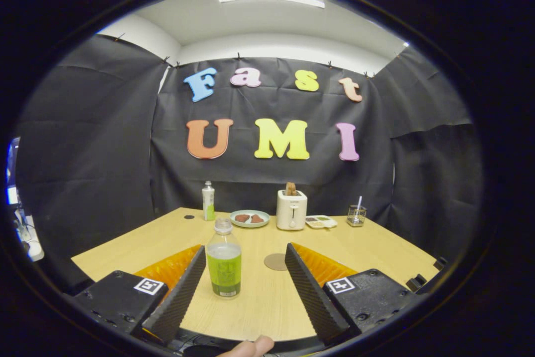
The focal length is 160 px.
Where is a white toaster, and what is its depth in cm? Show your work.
Location: (292, 209)
Edges: (276, 209), (306, 211)
Size in the image = sqrt((306 - 276)^2 + (211 - 209)^2) = 30 px
True size ≈ 12.8 cm
Distance from the camera = focal length * true size / size in the image = 160 * 12.8 / 30 = 68.3 cm
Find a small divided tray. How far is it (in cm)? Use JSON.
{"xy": [321, 221], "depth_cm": 70.9}
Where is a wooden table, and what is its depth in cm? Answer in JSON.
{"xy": [372, 249], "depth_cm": 38.2}
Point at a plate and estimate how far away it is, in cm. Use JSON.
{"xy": [249, 218], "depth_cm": 80.4}
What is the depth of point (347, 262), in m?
0.343
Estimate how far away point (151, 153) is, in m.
0.976
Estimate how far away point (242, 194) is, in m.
0.988
